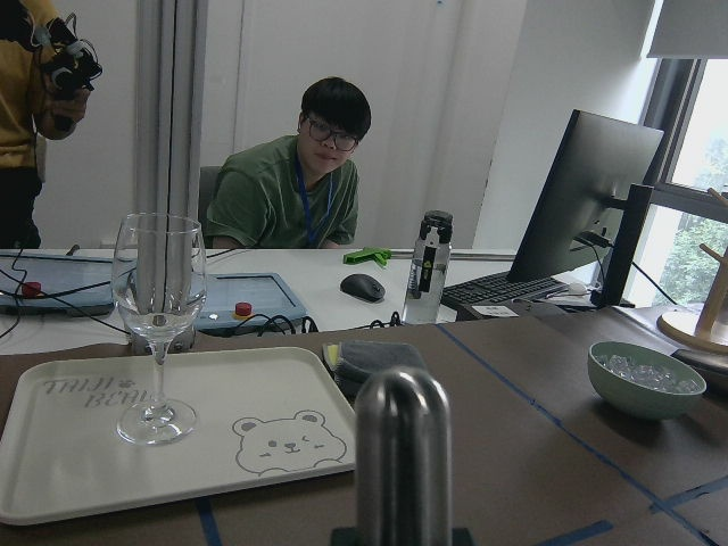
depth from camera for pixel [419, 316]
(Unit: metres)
1.026 metres

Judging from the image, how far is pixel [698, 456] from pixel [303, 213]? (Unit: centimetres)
108.3 centimetres

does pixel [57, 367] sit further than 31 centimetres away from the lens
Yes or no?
Yes

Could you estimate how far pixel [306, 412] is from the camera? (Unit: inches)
21.7 inches

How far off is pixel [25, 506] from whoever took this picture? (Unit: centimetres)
38.3 centimetres

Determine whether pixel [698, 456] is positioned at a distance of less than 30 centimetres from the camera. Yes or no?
No

